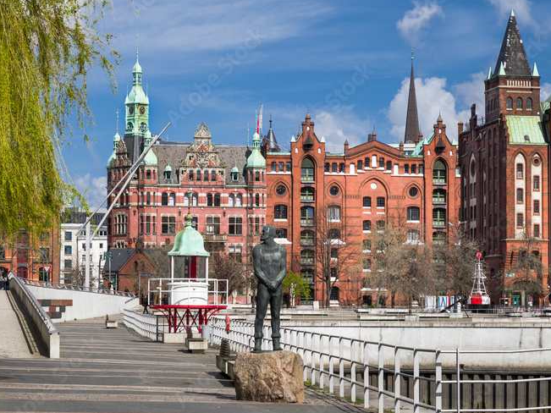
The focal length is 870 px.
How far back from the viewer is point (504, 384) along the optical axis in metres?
42.6

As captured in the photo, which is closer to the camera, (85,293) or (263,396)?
(263,396)

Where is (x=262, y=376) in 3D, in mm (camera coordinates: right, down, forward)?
(-215, 2864, 14721)

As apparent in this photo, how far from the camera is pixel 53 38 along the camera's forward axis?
16613 mm

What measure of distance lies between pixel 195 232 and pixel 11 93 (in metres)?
20.8

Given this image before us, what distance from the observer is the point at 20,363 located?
22.4m

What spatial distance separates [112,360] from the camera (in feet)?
79.7

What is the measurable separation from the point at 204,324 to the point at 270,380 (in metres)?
19.8

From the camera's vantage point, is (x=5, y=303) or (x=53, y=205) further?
(x=5, y=303)

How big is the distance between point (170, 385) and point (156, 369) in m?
3.96

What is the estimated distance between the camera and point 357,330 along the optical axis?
167 ft

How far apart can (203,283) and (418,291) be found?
46.9m

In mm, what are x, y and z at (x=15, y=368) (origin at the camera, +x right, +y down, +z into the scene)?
(-6215, 3877, 20791)

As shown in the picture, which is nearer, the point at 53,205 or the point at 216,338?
the point at 53,205

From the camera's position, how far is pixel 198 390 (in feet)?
55.6

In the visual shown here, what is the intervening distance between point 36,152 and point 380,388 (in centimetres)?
735

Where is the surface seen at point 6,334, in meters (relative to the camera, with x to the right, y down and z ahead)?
(-9.43, 4.49, 30.46)

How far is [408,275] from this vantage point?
79728mm

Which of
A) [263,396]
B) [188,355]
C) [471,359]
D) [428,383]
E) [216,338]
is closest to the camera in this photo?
[263,396]

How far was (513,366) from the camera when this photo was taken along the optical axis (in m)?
48.7

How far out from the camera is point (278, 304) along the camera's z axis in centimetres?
1624

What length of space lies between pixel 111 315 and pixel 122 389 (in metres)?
46.5

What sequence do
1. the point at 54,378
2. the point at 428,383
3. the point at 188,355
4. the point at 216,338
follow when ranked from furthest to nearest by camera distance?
1. the point at 428,383
2. the point at 216,338
3. the point at 188,355
4. the point at 54,378
